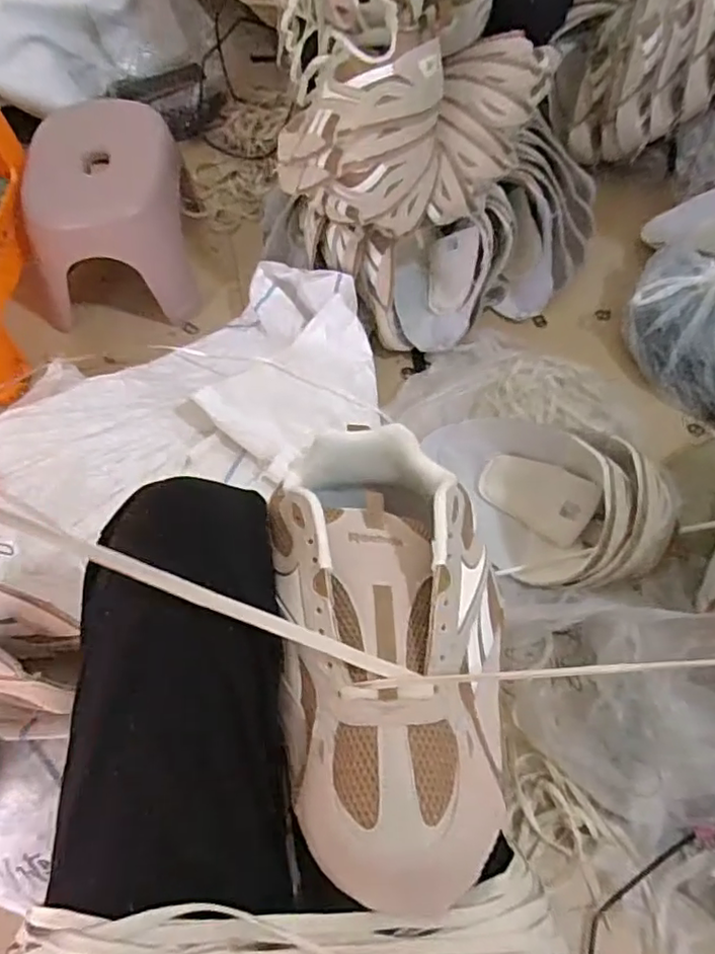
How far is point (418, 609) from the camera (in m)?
0.323
